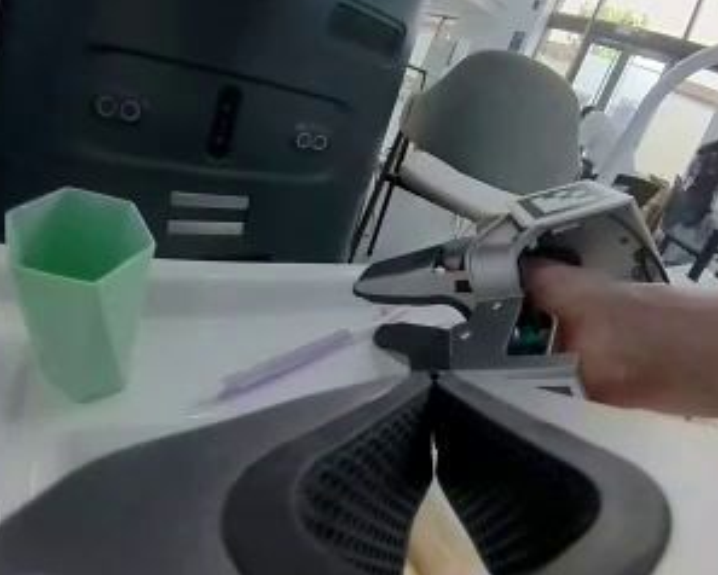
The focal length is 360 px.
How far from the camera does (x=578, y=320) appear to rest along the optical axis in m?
0.149

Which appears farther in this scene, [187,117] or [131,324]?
[187,117]

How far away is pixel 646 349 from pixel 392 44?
1.534 ft

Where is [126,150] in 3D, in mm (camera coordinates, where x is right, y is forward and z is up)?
(-259, 359, 134)

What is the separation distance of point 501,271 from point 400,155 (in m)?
0.822

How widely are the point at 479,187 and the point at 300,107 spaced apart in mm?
593

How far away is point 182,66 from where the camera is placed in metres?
0.326

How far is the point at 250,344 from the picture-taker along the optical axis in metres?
0.255

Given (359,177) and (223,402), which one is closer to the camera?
(223,402)

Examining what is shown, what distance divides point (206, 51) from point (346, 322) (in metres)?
0.309

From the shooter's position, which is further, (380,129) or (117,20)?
(380,129)

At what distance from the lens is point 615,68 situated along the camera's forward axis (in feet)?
12.504

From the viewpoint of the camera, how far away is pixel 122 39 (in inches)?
11.18

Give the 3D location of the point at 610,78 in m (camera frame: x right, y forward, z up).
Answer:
(3.652, 3.916, 2.934)

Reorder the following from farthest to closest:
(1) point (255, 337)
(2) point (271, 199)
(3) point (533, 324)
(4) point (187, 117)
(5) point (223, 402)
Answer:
1. (2) point (271, 199)
2. (4) point (187, 117)
3. (1) point (255, 337)
4. (5) point (223, 402)
5. (3) point (533, 324)

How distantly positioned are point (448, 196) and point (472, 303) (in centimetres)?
73.5

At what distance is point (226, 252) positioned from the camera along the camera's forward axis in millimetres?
504

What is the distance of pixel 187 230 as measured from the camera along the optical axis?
1.492ft

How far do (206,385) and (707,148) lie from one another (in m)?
4.314

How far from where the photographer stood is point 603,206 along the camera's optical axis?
164 mm

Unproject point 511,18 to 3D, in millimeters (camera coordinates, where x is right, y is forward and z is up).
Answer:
(2555, 4802, 4626)

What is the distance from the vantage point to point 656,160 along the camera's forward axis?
138.35 inches

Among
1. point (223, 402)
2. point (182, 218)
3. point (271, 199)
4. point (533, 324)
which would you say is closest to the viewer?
point (533, 324)
